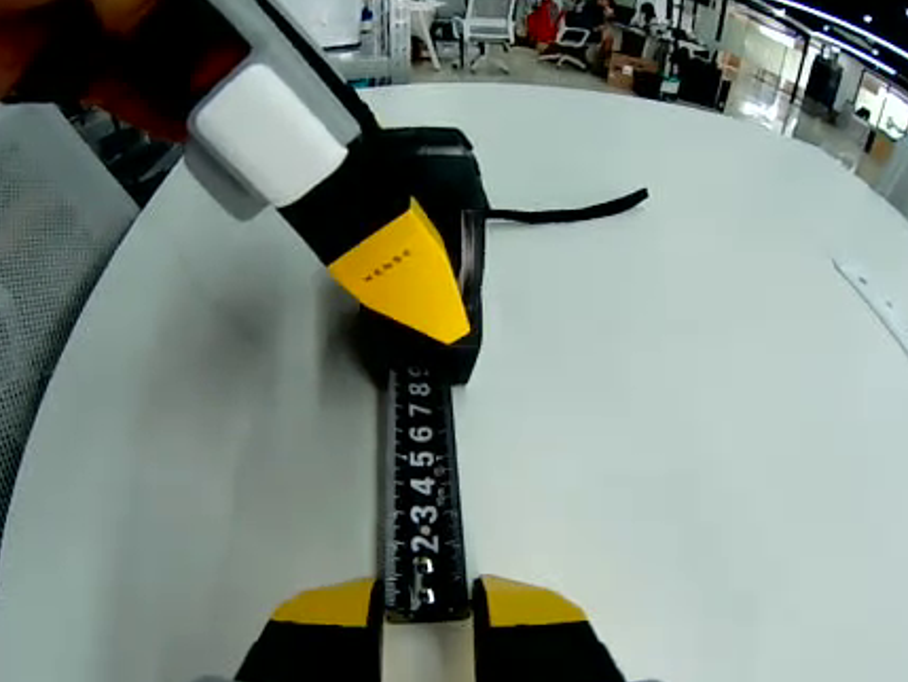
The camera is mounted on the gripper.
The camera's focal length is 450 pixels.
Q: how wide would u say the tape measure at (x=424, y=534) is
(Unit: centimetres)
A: 2.2 cm.
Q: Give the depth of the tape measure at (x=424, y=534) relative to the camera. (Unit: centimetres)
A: 12.4 cm.
